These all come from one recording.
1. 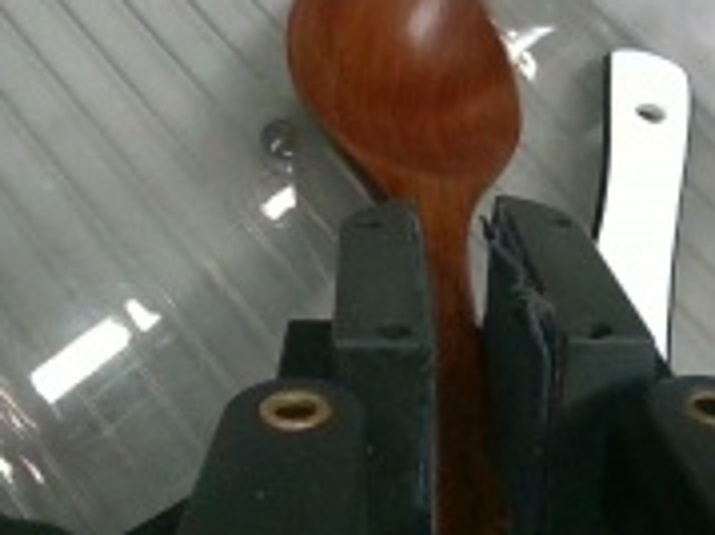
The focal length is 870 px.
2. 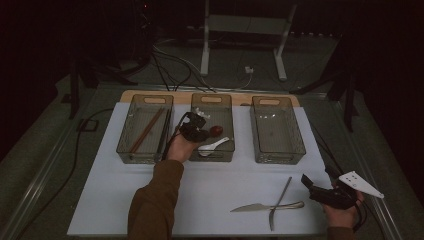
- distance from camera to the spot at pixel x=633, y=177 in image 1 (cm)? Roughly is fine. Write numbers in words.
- Fifteen centimetres
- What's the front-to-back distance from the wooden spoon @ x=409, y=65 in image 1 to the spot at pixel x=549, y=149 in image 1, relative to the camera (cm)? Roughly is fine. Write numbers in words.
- Five centimetres
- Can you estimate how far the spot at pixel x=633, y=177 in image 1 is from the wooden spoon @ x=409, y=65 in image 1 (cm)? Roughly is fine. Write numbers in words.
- Five centimetres
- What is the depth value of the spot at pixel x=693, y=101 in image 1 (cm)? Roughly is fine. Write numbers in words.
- Seventeen centimetres
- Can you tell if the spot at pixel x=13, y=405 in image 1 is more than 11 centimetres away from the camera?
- Yes
